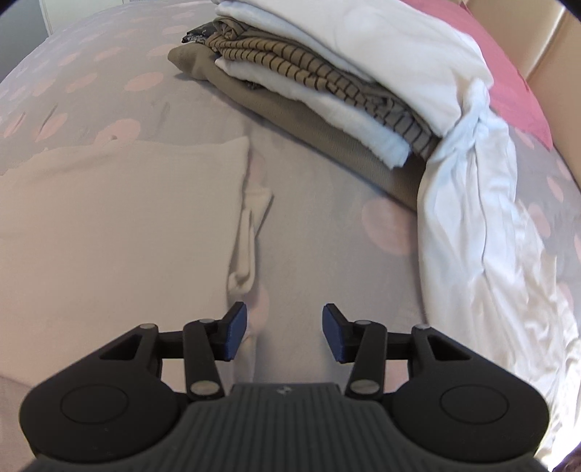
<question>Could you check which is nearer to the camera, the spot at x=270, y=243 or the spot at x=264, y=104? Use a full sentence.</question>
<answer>In the depth comparison of the spot at x=270, y=243 and the spot at x=264, y=104, the closer one is the spot at x=270, y=243.</answer>
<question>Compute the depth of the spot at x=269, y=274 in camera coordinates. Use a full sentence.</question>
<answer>The distance from the camera to the spot at x=269, y=274 is 9.3 inches.</answer>
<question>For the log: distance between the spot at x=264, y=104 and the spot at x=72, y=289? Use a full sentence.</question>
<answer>The Euclidean distance from the spot at x=264, y=104 to the spot at x=72, y=289 measures 11.6 inches.</answer>
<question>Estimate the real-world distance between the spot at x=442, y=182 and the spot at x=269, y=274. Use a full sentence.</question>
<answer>Taking depth into account, the spot at x=442, y=182 and the spot at x=269, y=274 are 7.4 inches apart.</answer>
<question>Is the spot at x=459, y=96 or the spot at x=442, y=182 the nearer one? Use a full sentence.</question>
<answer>For the spot at x=459, y=96 versus the spot at x=442, y=182, closer to the camera is the spot at x=459, y=96.</answer>
